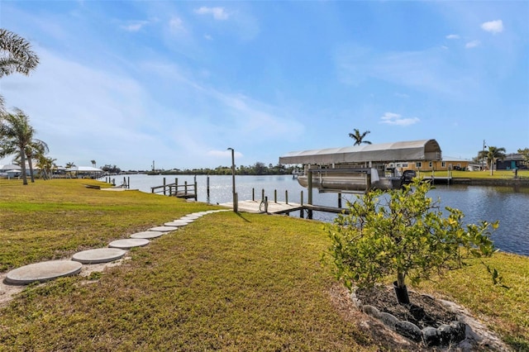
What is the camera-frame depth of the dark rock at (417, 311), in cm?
312.9
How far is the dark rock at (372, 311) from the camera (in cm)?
325.4
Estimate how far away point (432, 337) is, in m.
2.69
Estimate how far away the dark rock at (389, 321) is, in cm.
304.5
